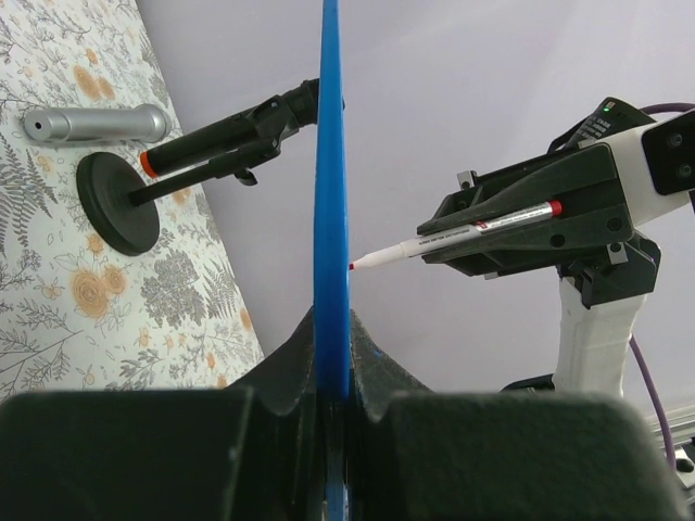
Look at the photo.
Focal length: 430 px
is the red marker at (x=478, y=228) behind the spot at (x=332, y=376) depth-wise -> Yes.
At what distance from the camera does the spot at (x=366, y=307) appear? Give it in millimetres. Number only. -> 799
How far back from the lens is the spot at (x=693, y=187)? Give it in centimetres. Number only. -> 23.4
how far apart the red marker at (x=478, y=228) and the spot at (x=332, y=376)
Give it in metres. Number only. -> 0.182
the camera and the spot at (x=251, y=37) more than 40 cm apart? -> Yes.
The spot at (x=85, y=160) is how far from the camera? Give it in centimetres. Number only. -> 42.4
